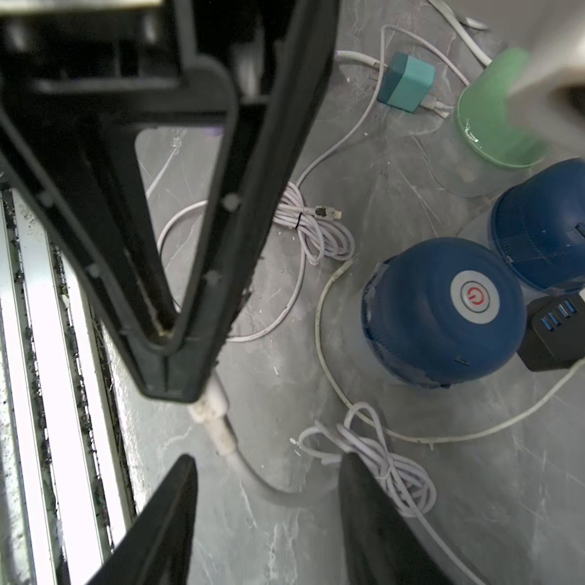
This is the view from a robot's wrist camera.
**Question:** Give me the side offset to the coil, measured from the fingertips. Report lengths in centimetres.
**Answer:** right by 9.4

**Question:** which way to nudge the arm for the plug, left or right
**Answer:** left

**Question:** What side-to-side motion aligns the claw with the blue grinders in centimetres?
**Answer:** right by 10.2

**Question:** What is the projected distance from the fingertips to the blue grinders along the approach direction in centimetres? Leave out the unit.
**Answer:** 9.4

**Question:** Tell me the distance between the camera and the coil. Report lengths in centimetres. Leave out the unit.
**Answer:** 26.5

